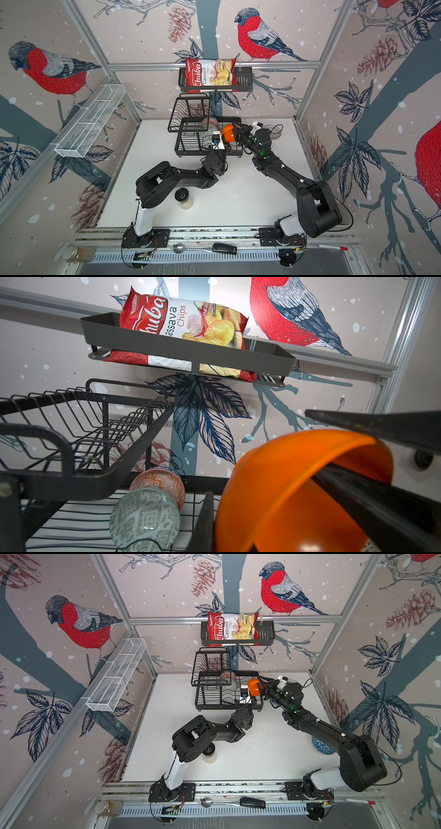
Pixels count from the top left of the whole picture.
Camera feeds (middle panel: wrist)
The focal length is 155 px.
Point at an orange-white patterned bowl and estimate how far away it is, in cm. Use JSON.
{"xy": [158, 481], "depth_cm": 31.2}
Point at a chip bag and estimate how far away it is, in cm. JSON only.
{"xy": [181, 324], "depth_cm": 32.1}
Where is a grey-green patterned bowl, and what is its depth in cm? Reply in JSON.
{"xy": [145, 517], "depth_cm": 31.4}
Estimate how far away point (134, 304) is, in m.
0.323
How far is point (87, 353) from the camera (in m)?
0.413
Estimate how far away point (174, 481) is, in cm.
32.8
